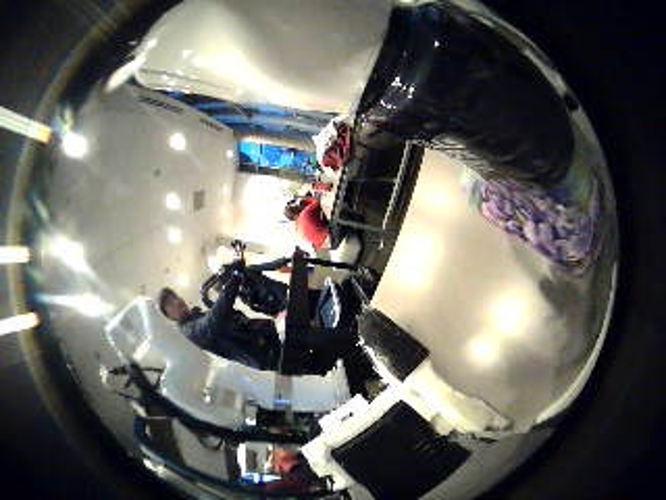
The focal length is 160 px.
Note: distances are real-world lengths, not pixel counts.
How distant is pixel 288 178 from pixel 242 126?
2.721 m

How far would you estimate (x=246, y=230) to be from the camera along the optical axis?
18.227 ft

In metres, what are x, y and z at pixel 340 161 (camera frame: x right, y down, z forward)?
(0.062, -0.647, 1.120)

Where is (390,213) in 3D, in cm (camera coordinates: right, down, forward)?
(49.2, -27.7, 128.2)

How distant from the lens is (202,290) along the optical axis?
854 millimetres

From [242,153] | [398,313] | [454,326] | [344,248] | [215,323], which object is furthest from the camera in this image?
[242,153]

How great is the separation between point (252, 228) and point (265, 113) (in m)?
3.969

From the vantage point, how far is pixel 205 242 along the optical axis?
4.185 metres

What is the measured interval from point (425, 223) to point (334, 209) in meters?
0.988

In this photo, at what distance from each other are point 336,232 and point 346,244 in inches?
8.32

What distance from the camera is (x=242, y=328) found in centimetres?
81.4

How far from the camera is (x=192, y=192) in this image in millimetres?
3300

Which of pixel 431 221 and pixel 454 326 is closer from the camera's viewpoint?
pixel 454 326

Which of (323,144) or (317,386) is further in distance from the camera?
(323,144)

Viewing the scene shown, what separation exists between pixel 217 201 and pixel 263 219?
1798mm

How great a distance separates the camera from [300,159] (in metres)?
5.514

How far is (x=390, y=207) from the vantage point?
1.273 m

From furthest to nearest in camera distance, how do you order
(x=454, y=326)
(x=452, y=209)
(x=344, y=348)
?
(x=344, y=348), (x=452, y=209), (x=454, y=326)

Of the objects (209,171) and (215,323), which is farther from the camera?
(209,171)

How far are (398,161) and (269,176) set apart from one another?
215.07 inches

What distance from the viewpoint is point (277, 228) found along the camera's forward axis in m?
5.711

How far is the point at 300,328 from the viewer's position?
1.874 feet

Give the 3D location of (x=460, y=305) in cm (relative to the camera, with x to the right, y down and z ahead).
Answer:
(17.0, 7.8, 16.3)
